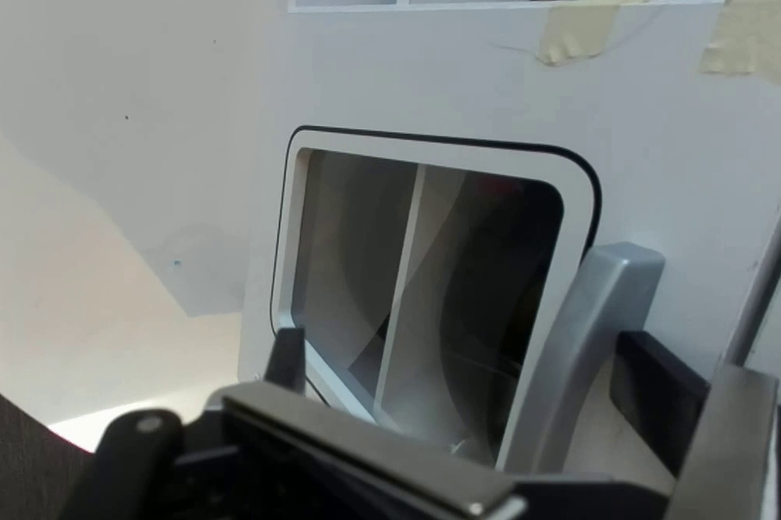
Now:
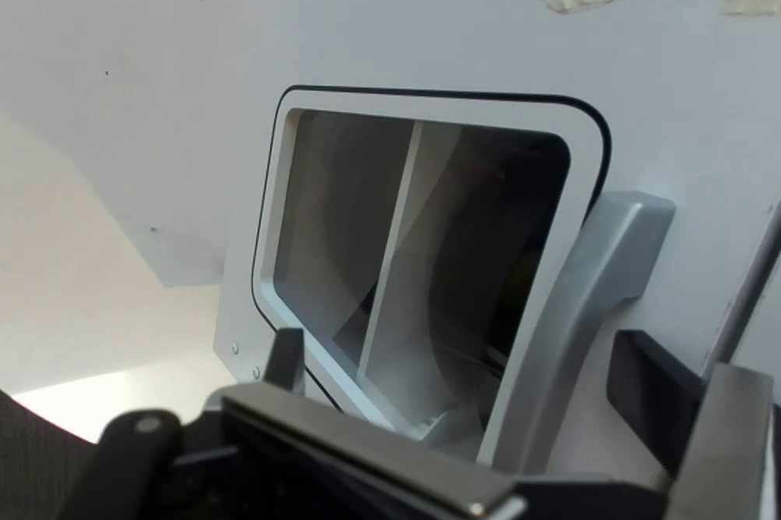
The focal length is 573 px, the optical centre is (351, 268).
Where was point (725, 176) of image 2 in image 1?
[711, 230]
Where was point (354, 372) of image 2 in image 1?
[370, 402]
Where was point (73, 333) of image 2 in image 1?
[104, 364]
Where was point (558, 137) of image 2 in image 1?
[551, 186]
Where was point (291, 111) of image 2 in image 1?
[301, 150]
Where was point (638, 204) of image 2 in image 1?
[625, 261]
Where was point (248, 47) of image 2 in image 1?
[262, 83]
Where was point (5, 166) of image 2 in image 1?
[35, 210]
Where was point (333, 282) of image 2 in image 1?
[351, 310]
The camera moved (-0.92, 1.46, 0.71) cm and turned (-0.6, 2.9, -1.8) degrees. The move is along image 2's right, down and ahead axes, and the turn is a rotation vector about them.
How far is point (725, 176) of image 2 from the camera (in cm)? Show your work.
Match in image 1: (711, 230)
Lens distortion: small
Corrected for the turn = (711, 230) rotated by (0.6, -2.9, 1.8) degrees = (673, 236)
Parallax in y = 236 - 176 = 60 px
Pixels from centre = 236 - 268 = -32 px
Depth = (focal length * move down - pixels from centre * move ahead) / parallax = (573 * 1.46 - (-32) * 0.71) / 60 = (836.58 - (-22.72)) / 60 = 859.3 / 60 = 14.3 cm
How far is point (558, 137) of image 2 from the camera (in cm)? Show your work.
Match in image 1: (551, 186)
Lens distortion: small
Corrected for the turn = (551, 186) rotated by (0.6, -2.9, 1.8) degrees = (522, 187)
Parallax in y = 187 - 137 = 50 px
Pixels from centre = 187 - 268 = -81 px
Depth = (focal length * move down - pixels from centre * move ahead) / parallax = (573 * 1.46 - (-81) * 0.71) / 50 = (836.58 - (-57.51)) / 50 = 894.09 / 50 = 17.9 cm
